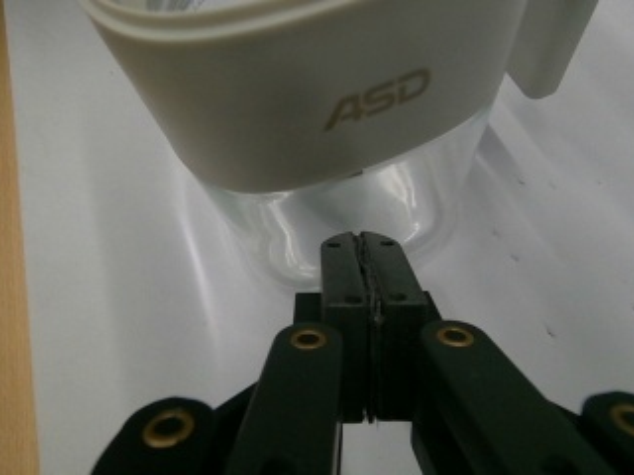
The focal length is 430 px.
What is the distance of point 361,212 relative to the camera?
148mm

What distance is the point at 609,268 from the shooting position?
135 mm

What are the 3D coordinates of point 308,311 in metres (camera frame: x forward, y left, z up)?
(0.087, 0.002, -0.015)

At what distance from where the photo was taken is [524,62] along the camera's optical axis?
12.8cm

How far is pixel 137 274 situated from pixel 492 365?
0.127 metres

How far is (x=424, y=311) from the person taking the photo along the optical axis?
77 millimetres

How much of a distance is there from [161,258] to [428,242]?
9.4cm

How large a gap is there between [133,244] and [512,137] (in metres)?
0.145

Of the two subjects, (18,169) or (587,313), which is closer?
(587,313)

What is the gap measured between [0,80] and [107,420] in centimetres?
17.0

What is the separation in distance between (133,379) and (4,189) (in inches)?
4.01

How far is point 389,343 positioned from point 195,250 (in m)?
0.097

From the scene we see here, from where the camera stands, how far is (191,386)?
0.135 m

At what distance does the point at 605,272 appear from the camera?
13.5 centimetres

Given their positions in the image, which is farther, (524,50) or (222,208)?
(222,208)

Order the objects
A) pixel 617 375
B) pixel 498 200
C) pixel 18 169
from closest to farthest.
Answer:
pixel 617 375 < pixel 498 200 < pixel 18 169

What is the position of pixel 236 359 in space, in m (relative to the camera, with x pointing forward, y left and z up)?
(0.137, 0.025, -0.039)

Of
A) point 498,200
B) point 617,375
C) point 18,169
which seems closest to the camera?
point 617,375

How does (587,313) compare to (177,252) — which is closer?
(587,313)

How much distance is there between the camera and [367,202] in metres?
0.149

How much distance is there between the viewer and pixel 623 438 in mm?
52

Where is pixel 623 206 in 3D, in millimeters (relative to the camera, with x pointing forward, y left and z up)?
(143, -103, 10)

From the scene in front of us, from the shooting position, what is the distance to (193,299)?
14.7 centimetres
